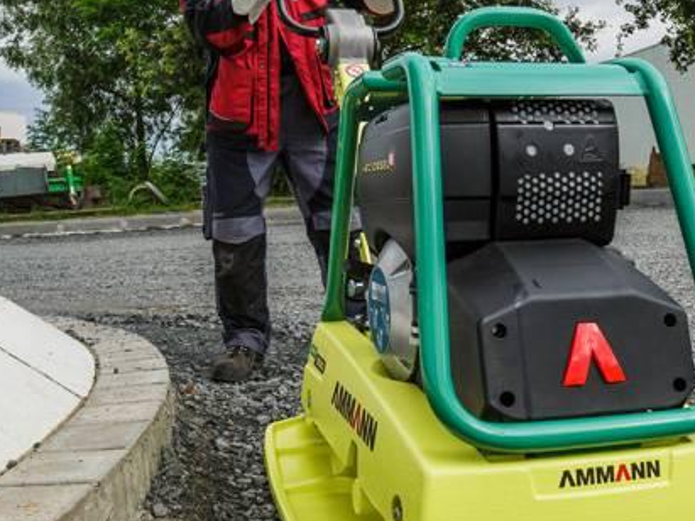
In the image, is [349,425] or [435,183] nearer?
[435,183]

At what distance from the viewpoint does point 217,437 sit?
2.78m

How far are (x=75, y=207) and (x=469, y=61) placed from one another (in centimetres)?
1574

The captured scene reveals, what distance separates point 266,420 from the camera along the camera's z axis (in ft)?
9.62

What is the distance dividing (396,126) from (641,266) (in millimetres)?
4276

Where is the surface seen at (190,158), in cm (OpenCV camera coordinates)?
(-312, -204, 1790)

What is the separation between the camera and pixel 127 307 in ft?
17.0

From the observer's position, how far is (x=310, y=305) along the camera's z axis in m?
4.90

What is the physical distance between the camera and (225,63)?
3.06m

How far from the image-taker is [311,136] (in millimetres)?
3236

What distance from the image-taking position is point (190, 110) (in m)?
19.3

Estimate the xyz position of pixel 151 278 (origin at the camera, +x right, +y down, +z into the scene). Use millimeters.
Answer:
(-1425, 127, 6589)

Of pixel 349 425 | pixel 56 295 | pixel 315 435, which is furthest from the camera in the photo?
pixel 56 295

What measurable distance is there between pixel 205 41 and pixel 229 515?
58.9 inches

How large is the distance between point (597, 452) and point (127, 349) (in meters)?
1.97

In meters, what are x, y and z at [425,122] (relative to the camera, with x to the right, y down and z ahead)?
(0.14, -0.24, 1.57)

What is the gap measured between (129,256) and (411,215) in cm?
698

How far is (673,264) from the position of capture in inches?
232

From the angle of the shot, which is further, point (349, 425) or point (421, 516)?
point (349, 425)

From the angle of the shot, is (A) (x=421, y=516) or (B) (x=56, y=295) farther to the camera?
(B) (x=56, y=295)

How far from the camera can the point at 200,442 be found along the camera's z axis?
2.71 m

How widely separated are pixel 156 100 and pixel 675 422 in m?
23.7

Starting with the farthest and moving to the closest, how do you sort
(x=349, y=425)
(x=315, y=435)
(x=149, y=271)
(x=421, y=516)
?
(x=149, y=271), (x=315, y=435), (x=349, y=425), (x=421, y=516)
